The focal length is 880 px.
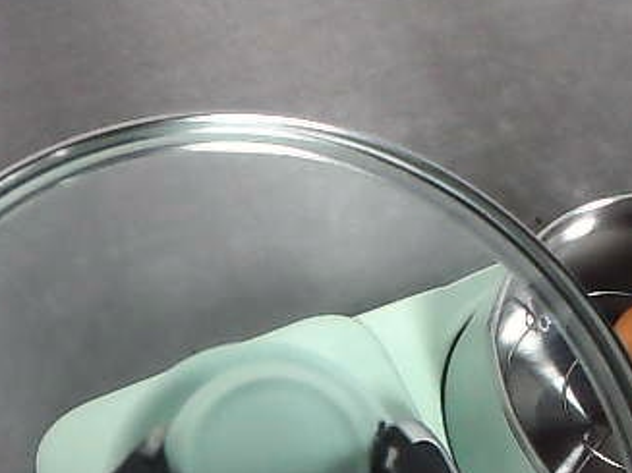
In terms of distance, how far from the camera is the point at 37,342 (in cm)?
47.1

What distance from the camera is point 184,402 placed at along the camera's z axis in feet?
0.39

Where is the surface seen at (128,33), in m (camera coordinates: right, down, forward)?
(-0.122, -0.133, 0.570)

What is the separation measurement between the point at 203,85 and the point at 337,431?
0.47m

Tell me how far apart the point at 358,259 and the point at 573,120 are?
0.18 m

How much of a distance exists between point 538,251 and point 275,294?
0.33 meters

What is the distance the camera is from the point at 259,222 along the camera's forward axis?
51.5 cm

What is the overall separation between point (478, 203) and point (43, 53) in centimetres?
44.5

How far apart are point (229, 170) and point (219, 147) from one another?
0.34m

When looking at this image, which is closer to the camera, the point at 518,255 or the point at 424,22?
the point at 518,255

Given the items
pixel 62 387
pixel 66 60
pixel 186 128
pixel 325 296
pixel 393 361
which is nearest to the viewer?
pixel 186 128

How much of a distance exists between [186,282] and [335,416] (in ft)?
1.27

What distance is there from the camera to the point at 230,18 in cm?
58.5

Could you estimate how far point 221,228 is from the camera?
20.03 inches

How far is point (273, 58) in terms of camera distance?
575 millimetres

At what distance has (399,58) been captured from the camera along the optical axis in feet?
1.92

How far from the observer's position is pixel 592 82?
1.959 ft

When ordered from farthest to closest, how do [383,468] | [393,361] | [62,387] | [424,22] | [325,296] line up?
[424,22], [325,296], [62,387], [393,361], [383,468]

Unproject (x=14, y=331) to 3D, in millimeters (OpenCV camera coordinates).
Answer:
(-165, 52, 472)

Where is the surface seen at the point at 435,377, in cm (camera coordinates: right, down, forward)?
(5.8, 6.9, 43.1)

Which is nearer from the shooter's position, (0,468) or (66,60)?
(0,468)

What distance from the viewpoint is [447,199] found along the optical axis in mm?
177

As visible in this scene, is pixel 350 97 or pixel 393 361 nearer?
pixel 393 361
